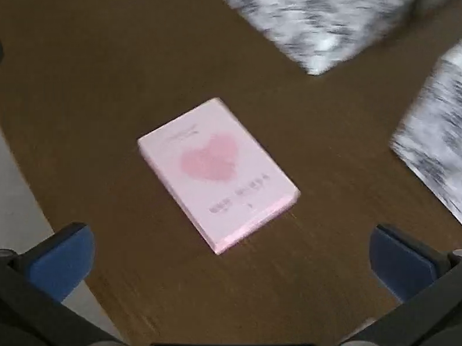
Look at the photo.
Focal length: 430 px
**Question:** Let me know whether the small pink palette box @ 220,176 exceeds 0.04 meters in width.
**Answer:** yes

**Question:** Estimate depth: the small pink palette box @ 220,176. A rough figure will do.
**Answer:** 11 inches, roughly.

